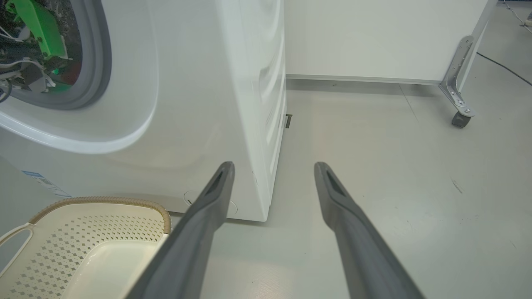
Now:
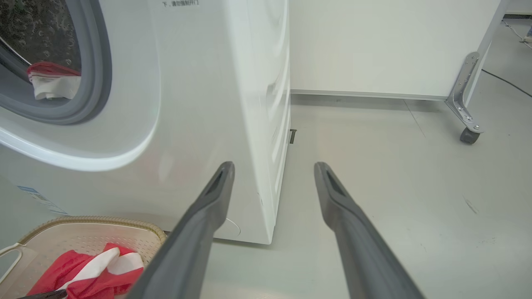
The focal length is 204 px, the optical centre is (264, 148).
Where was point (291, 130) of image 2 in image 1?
[287, 115]
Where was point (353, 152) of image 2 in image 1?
[346, 136]
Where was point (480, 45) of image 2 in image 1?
[474, 28]
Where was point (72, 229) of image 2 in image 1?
[79, 209]
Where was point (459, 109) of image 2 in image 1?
[451, 93]
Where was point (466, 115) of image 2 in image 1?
[459, 99]
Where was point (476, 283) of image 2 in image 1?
[457, 256]
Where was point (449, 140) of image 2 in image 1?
[441, 125]
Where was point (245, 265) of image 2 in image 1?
[242, 241]
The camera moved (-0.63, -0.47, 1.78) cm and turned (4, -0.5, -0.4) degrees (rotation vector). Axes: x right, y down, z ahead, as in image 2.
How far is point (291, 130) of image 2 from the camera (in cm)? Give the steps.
Match in image 1: (287, 115)
Lens distortion: small
Without the rotation = (287, 115) rotated by (-4, 0.5, 0.4) degrees = (289, 130)
Disparity in x = 289 - 291 = -2 px, too small to triangulate
Estimated depth ≈ 69.1 cm
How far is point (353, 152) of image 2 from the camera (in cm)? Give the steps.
Match in image 1: (346, 136)
Lens distortion: small
Without the rotation = (346, 136) rotated by (-4, 0.5, 0.4) degrees = (348, 151)
Disparity in x = 348 - 353 = -5 px, too small to triangulate
Estimated depth ≈ 60.5 cm
